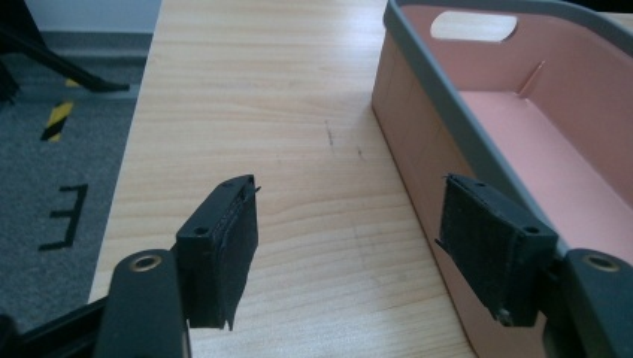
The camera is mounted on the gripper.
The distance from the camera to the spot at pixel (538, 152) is 28 centimetres.
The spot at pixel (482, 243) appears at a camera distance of 8 centimetres.
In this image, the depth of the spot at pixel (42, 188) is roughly 83 centimetres.
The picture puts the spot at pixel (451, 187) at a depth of 10 centimetres.
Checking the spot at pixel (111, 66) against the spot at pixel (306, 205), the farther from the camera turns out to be the spot at pixel (111, 66).
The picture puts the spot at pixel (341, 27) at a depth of 39 centimetres.
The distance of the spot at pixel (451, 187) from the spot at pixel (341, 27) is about 35 centimetres.
